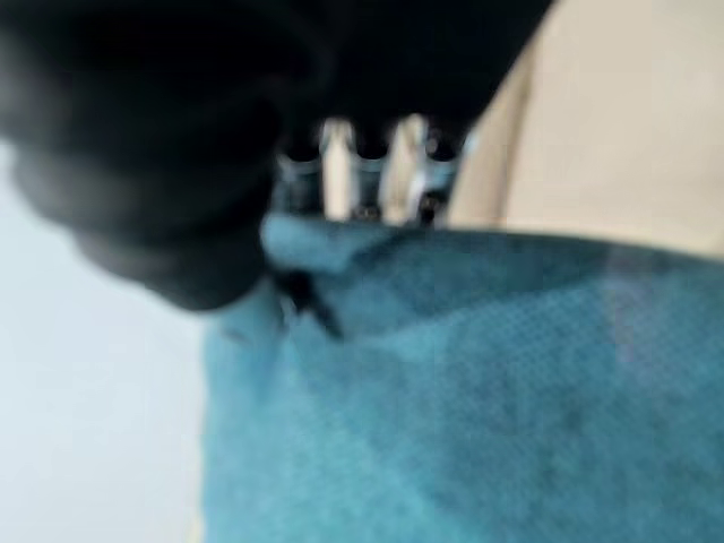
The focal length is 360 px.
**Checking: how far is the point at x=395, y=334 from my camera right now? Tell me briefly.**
Around 9.1cm.

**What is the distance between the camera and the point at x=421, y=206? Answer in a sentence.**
It's roughly 12.5cm from the lens.

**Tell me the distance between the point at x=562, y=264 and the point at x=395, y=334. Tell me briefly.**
About 4.2cm, straight-line.

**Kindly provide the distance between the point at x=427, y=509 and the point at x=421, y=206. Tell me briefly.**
About 9.1cm, straight-line.

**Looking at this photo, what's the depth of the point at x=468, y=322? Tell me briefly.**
Maybe 8.6cm.

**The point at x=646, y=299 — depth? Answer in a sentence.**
I'd say 7.7cm.

